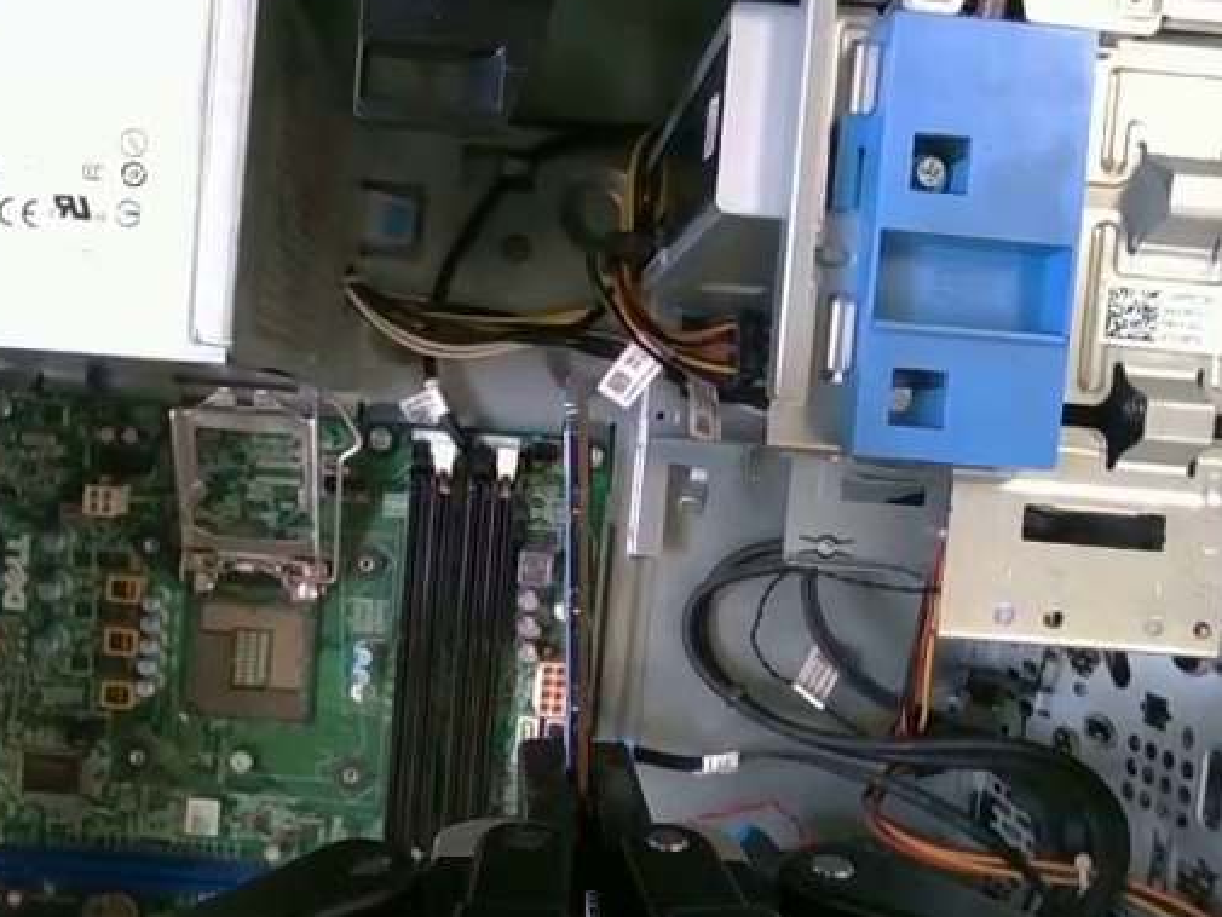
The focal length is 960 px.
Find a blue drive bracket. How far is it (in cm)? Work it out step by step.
Pixel: (957, 185)
Edges: (931, 460), (975, 20)
Size in pixels = sqrt((975 - 931)^2 + (460 - 20)^2) = 442 px
True size ≈ 8.1 cm
Distance from the camera = focal length * true size / size in pixels = 960 * 8.1 / 442 = 17.6 cm
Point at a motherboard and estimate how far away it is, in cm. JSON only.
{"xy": [173, 586], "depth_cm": 33.1}
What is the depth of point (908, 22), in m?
0.174
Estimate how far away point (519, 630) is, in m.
0.323
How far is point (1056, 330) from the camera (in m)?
0.178
